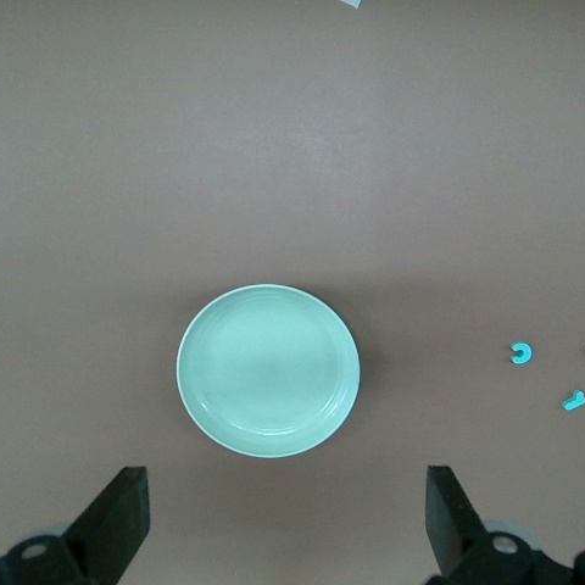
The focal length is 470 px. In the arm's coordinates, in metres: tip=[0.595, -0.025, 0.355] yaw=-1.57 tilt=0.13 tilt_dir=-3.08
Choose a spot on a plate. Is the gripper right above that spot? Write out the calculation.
Plate: at (267, 362)
Spot straight below the gripper: (305, 282)
Error right in the picture ~ -0.045 m
Error up in the picture ~ -0.088 m
Picture right, in the arm's axes = (cos(yaw), sin(yaw)) = (cos(-1.57), sin(-1.57)) = (0.001, -1.000)
Picture up, in the arm's axes = (-sin(yaw), cos(yaw)) = (1.000, 0.001)
Move = error right * picture right + error up * picture up = -0.045 * (0.001, -1.000) + (-0.088) * (1.000, 0.001) = (-0.088, 0.045) m
Goal = tip + move = (0.595, -0.025) + (-0.088, 0.045) = (0.507, 0.020) m
Distance to move = sqrt((-0.088)**2 + 0.045**2) = 0.099 m
Lined up (within 0.02 m)? 0.099 >= 0.02, so no
